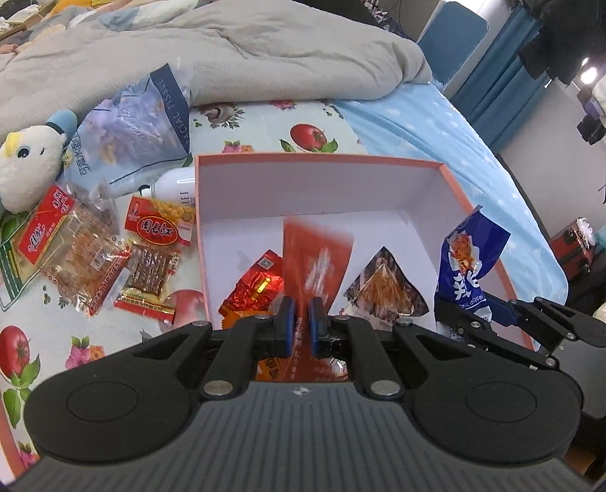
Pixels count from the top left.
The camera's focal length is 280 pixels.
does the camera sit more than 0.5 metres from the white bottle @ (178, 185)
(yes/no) no
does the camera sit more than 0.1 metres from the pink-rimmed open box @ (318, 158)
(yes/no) yes
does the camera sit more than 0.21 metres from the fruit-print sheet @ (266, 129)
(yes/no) yes
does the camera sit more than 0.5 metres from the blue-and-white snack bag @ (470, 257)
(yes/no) no
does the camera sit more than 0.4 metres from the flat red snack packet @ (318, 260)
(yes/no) no
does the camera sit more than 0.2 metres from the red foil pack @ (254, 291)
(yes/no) yes
